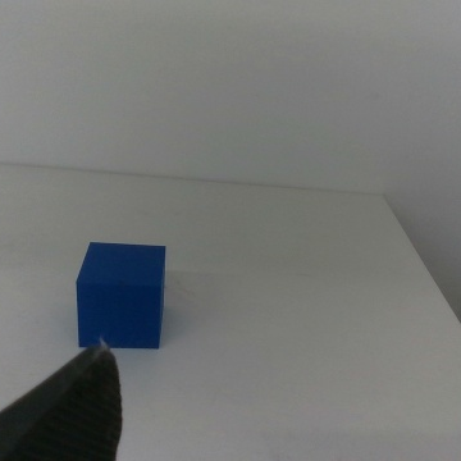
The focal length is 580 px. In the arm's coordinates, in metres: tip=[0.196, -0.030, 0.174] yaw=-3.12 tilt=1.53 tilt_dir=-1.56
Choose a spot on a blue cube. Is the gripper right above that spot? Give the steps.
Blue cube: at (121, 279)
Going straight down, the gripper lands: below the image
Gap right in the image ≈ -0.087 m
Gap up in the image ≈ 0.225 m
Image right, in the arm's axes = (cos(yaw), sin(yaw)) = (cos(-3.12), sin(-3.12)) = (-1.000, -0.022)
Image up, in the arm's axes = (-sin(yaw), cos(yaw)) = (0.022, -1.000)
Move = gap right × image right + gap up × image up = -0.087 × (-1.000, -0.022) + 0.225 × (0.022, -1.000) = (0.092, -0.223) m
New position = tip + move = (0.196, -0.030) + (0.092, -0.223) = (0.288, -0.253) m
Distance to move = √(0.092² + (-0.223)²) = 0.241 m
Lined up (within 0.02 m)? 0.241 ≥ 0.02, so no
